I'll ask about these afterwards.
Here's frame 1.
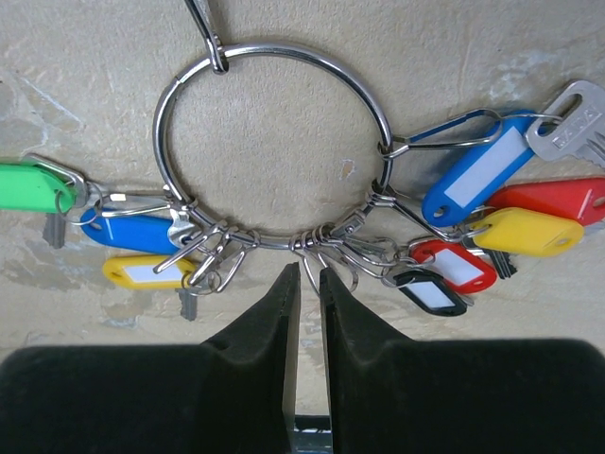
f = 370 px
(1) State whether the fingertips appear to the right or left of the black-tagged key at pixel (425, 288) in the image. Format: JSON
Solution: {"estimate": "left"}
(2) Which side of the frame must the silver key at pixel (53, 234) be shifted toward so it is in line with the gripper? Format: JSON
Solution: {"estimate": "right"}
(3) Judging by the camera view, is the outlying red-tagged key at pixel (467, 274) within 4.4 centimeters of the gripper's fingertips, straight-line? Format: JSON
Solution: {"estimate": false}
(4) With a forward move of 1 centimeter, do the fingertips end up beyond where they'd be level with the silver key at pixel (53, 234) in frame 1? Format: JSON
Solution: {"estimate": false}
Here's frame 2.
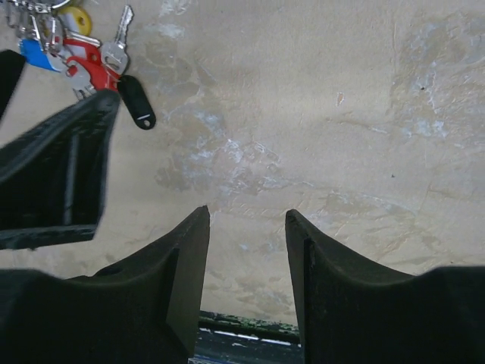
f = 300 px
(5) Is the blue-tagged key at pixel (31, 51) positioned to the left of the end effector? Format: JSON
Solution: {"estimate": true}
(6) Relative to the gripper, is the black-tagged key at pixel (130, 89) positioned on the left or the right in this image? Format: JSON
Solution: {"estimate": "left"}
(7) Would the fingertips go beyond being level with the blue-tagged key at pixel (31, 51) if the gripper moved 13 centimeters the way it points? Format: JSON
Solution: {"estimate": false}
